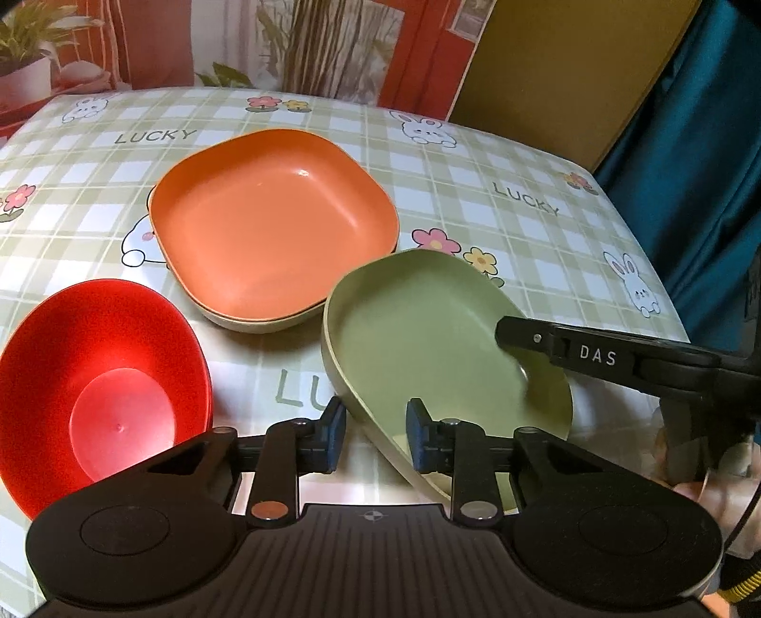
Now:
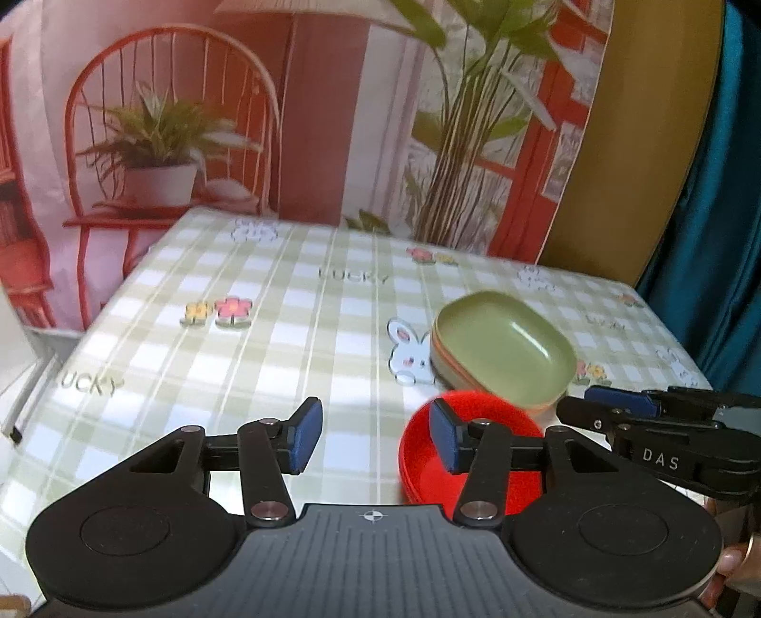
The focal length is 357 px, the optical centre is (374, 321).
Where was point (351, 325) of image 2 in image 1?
[112, 195]
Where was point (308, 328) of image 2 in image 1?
[67, 206]
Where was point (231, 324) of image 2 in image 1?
[9, 216]
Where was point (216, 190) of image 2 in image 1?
[70, 75]
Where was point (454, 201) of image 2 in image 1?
[327, 41]
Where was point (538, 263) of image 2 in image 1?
[448, 119]
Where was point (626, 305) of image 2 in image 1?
[570, 186]
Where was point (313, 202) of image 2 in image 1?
[162, 64]
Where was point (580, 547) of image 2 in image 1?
on the gripper
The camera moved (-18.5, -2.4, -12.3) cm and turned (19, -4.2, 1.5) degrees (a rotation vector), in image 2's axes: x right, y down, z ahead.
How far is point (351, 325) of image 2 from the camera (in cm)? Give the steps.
In image 1: (112, 195)
Lens distortion: too large to triangulate
Estimated depth ≈ 39.4 cm
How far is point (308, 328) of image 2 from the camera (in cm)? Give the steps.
In image 1: (67, 206)
Lens distortion: too large to triangulate
Estimated depth ≈ 37.7 cm
